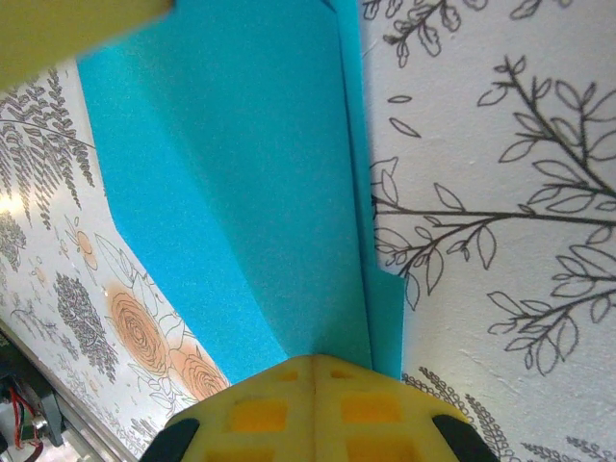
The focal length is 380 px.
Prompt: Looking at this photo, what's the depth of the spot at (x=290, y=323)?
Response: 9.2 cm

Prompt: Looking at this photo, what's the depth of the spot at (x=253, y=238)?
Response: 8.9 cm

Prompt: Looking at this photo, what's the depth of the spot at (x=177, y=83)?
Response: 8.5 cm

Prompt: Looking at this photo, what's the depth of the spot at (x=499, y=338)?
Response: 6.4 cm

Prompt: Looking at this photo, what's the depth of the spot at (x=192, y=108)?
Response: 8.5 cm

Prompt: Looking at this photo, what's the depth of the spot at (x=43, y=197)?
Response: 16.5 cm

